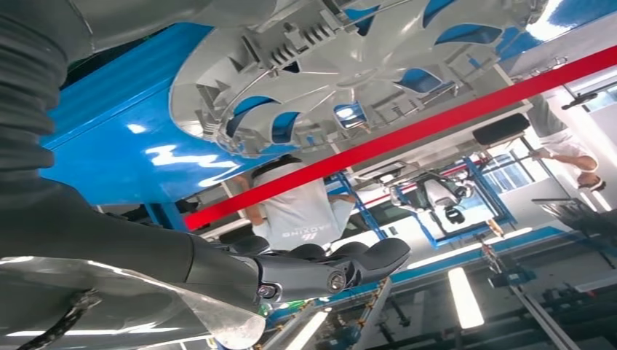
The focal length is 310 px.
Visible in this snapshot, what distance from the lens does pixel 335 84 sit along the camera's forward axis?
0.307 m

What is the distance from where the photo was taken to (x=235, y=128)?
29.2 centimetres

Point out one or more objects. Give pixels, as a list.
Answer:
- white shirt (298,211)
- wheel cover (341,65)

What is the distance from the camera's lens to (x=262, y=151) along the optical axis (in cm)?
33.9

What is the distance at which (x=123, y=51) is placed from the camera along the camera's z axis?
20.0 centimetres

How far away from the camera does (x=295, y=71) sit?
258 millimetres

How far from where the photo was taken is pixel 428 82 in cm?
40.3
